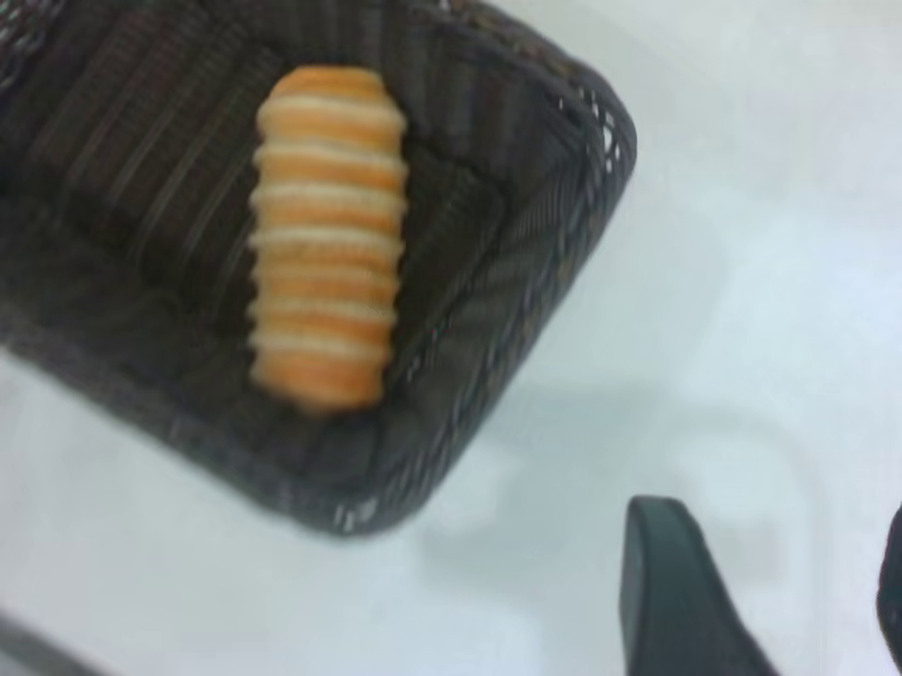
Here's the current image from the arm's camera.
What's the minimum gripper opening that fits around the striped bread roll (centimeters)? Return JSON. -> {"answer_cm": 6.2}
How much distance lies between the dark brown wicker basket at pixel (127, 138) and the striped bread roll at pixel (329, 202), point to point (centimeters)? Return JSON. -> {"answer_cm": 12.2}
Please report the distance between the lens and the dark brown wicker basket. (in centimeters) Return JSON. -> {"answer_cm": 40.4}
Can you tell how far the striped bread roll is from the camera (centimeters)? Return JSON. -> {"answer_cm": 34.7}
